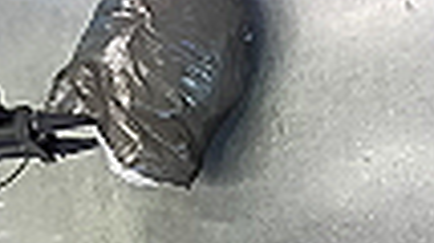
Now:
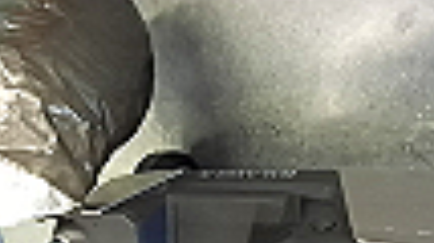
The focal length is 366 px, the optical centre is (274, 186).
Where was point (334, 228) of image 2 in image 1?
out of view
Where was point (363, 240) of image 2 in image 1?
out of view
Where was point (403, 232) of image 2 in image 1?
out of view
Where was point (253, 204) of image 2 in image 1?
out of view
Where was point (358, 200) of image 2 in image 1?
out of view
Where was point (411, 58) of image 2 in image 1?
out of view
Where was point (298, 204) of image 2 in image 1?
out of view
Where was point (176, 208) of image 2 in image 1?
out of view
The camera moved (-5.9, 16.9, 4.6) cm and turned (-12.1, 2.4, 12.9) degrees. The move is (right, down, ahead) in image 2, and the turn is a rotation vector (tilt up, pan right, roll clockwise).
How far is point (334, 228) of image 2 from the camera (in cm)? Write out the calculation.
Match in image 1: out of view, so can't triangulate
Depth ~ 27.1 cm
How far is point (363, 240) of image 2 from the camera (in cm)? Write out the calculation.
Match in image 1: out of view, so can't triangulate
Depth ~ 24.6 cm
